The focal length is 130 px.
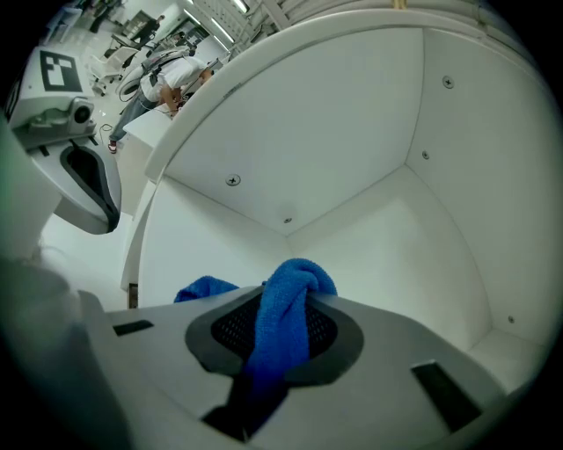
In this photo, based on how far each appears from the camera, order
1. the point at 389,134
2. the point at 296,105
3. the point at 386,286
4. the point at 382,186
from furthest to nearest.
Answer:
the point at 382,186 > the point at 386,286 > the point at 389,134 > the point at 296,105

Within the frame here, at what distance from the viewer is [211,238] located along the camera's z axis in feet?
0.380

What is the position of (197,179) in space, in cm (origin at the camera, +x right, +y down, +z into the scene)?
(-7.8, -4.0, 11.1)

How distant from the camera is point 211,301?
67 millimetres

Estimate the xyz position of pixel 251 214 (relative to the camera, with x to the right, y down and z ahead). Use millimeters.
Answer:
(-41, -11, 184)

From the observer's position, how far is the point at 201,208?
121 millimetres

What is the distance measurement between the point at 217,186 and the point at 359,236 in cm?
23.4

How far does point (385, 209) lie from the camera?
0.670 feet

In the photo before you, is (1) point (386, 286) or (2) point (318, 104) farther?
(1) point (386, 286)

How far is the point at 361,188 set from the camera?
0.228 metres

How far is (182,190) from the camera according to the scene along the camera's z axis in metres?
0.107

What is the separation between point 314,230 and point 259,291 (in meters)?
0.192

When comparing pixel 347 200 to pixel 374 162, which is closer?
pixel 374 162

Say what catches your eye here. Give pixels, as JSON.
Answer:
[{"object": "cloth", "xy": [287, 304]}]

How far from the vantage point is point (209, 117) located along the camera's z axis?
7.4 centimetres

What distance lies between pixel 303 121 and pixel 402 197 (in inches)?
9.03

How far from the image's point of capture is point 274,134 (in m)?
0.104

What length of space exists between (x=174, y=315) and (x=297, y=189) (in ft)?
0.568
